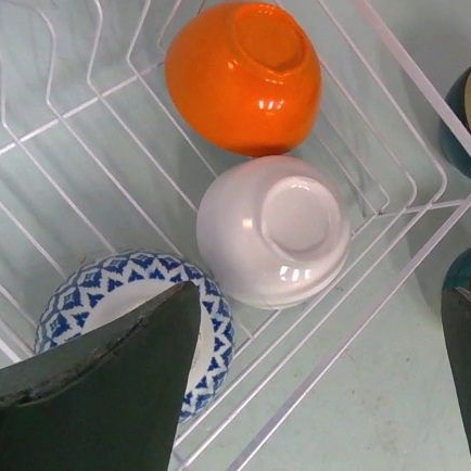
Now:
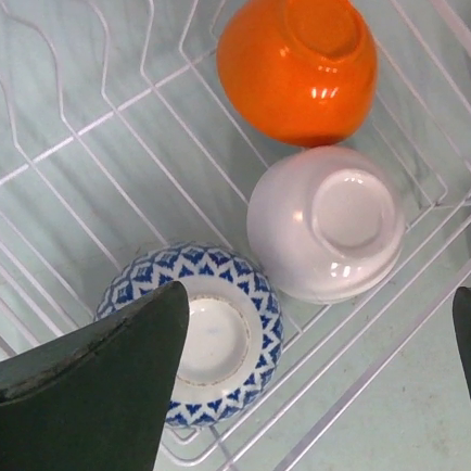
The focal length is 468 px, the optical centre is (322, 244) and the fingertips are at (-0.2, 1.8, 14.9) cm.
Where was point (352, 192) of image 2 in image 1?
[299, 198]
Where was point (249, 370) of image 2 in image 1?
[200, 373]
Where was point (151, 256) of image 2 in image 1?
[99, 263]
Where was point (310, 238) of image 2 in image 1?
[260, 243]
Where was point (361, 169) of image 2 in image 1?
[308, 177]
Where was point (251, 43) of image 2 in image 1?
[199, 56]
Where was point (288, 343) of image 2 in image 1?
[239, 348]
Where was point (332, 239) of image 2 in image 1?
[282, 243]
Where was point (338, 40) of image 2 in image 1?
[283, 55]
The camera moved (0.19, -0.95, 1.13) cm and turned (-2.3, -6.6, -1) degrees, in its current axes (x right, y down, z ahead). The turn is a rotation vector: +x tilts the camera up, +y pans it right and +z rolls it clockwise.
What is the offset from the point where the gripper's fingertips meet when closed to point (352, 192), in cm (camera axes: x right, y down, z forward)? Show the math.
Same point in image 1: (299, 198)
Lens distortion: small
With the camera's turn undone = (299, 198) rotated by (2.3, 6.6, 1) degrees = (354, 179)
Parallax in y = 179 − 192 = -13 px
Pixels from centre = 179 − 244 = -65 px
Depth = (focal length × move down − pixels from centre × move ahead) ÷ parallax = (468 × (-0.95) − (-65) × 1.13) ÷ (-13) = (-444.6 − (-73.45)) ÷ (-13) = -371.15 ÷ (-13) = 28.5 cm
Right of the camera = (x − centre x) × depth ÷ focal length = (352 − 322) × 28.5 ÷ 468 = 1.8 cm
Down from the camera = (y − centre y) × depth ÷ focal length = (192 − 244) × 28.5 ÷ 468 = -3.2 cm
From the fingertips = (right, down, depth) − fingertips = (1.8, -3.2, 28.5) − (-0.2, 1.8, 14.9) = (2.0, -5.0, 13.6) cm
Between the fingers? no
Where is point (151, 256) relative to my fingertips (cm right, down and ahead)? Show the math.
Same point in image 1: (99, 263)
Lens distortion: small
With the camera's turn undone = (99, 263) rotated by (2.3, 6.6, 1) degrees = (162, 240)
Parallax in y = 240 − 256 = -16 px
Pixels from centre = 240 − 244 = -4 px
Depth = (focal length × move down − pixels from centre × move ahead) ÷ parallax = (468 × (-0.95) − (-4) × 1.13) ÷ (-16) = (-444.6 − (-4.52)) ÷ (-16) = -440.08 ÷ (-16) = 27.5 cm
Right of the camera = (x − centre x) × depth ÷ focal length = (151 − 322) × 27.5 ÷ 468 = -10.0 cm
Down from the camera = (y − centre y) × depth ÷ focal length = (256 − 244) × 27.5 ÷ 468 = 0.7 cm
From the fingertips = (right, down, depth) − fingertips = (-10.0, 0.7, 27.5) − (-0.2, 1.8, 14.9) = (-9.8, -1.1, 12.6) cm
Between the fingers? no
